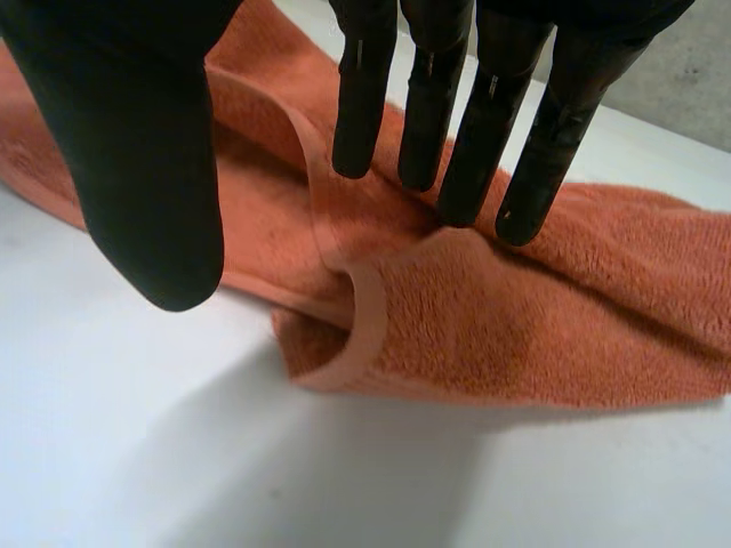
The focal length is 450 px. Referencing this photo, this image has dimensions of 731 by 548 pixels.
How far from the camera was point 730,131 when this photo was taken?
23.47 inches

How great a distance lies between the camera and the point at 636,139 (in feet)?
1.892

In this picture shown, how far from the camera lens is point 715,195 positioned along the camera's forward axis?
1.622 feet

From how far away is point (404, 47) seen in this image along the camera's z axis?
2.365 ft

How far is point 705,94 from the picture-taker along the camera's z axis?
0.596m

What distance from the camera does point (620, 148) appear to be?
1.775ft

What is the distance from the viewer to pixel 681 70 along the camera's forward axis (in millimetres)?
600
